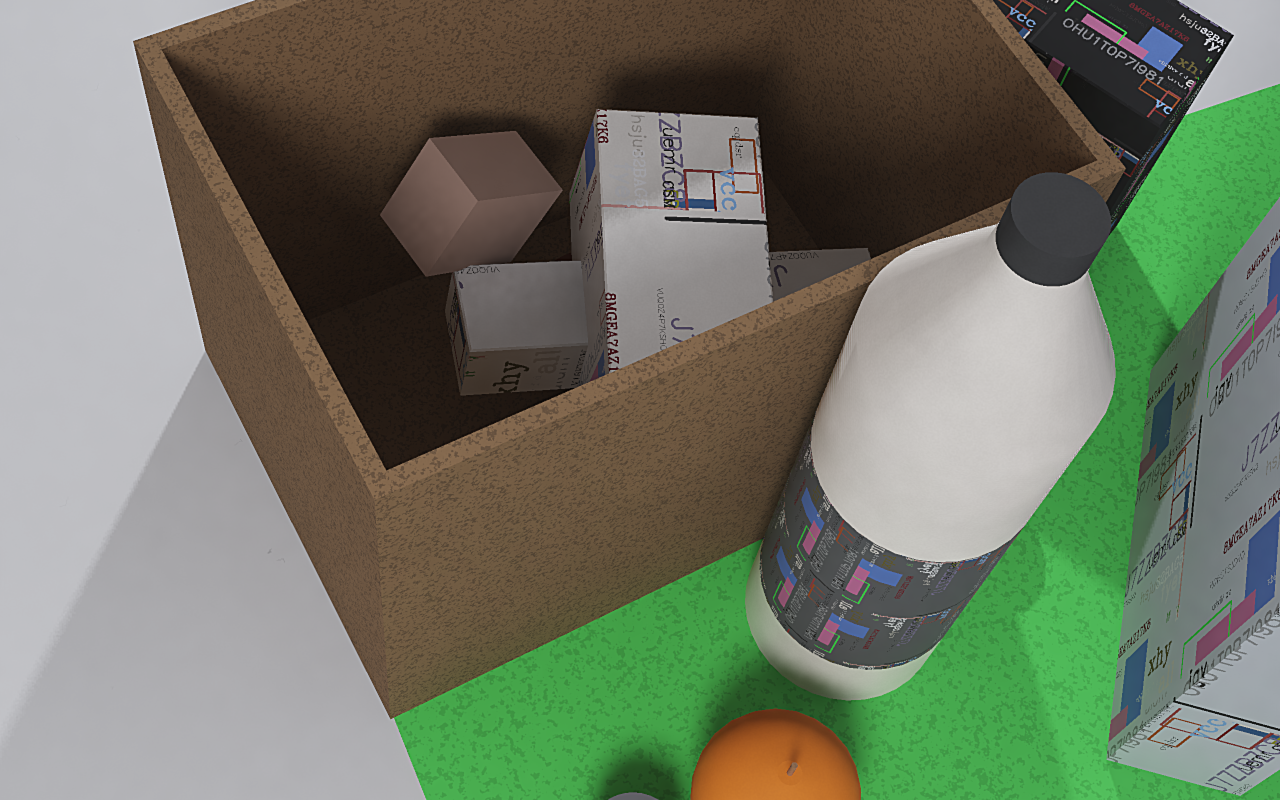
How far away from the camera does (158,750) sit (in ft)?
2.345

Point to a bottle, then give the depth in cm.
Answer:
[935, 442], 55.2 cm

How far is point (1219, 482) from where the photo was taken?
702 millimetres

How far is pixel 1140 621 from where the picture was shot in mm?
758

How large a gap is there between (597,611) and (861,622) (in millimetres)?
129

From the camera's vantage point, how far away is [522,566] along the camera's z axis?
65.7 cm

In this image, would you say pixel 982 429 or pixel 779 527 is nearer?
pixel 982 429

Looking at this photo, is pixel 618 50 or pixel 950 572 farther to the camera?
pixel 618 50

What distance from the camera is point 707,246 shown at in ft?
2.292

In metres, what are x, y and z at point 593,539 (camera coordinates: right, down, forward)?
(-0.018, 0.054, 0.672)

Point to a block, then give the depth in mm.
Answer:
[470, 201], 690 mm

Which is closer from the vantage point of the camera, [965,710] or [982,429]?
[982,429]

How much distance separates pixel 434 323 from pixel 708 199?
17.6cm

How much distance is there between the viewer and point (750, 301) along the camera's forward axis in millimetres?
693

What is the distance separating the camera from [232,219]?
581 millimetres

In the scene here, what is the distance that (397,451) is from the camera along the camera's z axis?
0.787 m

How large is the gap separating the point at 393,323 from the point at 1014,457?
361 mm

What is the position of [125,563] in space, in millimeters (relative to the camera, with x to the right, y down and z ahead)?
(-224, 71, 752)

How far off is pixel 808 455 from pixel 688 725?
16.2 cm
